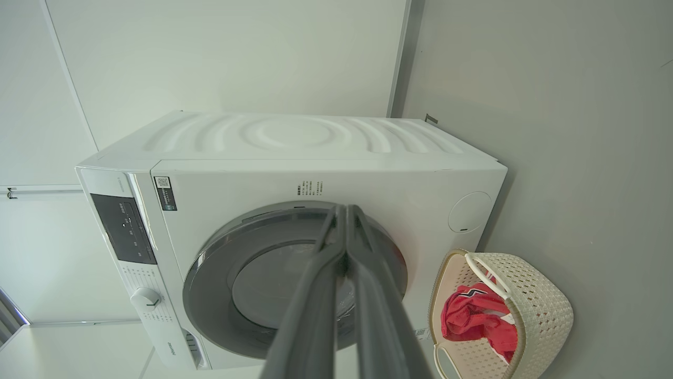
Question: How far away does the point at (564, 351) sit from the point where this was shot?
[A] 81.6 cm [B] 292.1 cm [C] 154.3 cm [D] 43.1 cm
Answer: D

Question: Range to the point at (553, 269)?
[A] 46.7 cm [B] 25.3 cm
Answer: A

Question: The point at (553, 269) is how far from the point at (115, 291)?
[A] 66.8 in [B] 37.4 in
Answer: A

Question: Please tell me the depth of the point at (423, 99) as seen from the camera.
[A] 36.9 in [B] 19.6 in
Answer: A

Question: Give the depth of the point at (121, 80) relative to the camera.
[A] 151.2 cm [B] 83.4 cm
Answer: B

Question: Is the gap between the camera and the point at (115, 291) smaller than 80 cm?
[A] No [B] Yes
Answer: A

